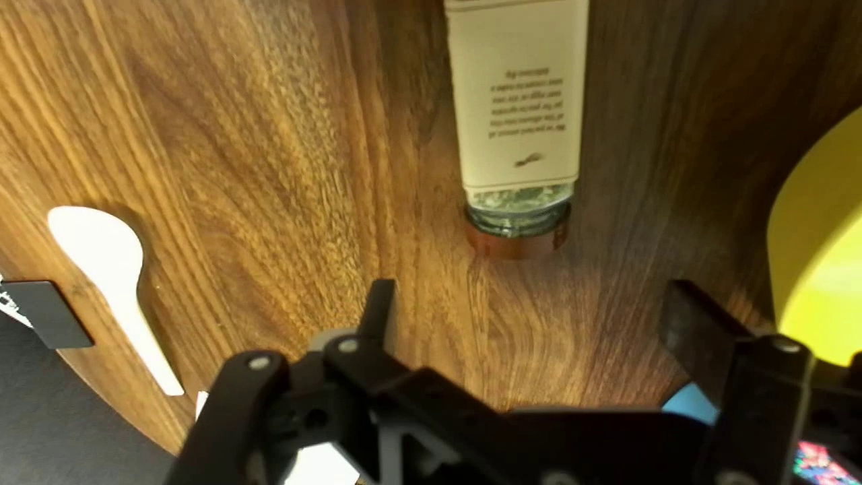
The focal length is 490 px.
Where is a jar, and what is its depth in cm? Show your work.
Pixel: (519, 100)
Opposite edges: (456, 124), (582, 124)
Size in the image = 582 - 456 = 126 px
True size ≈ 4.2 cm
Distance = focal length · true size / size in the image = 490 · 4.2 / 126 = 16.3 cm
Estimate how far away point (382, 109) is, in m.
0.205
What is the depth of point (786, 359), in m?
0.110
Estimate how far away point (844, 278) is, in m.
0.261
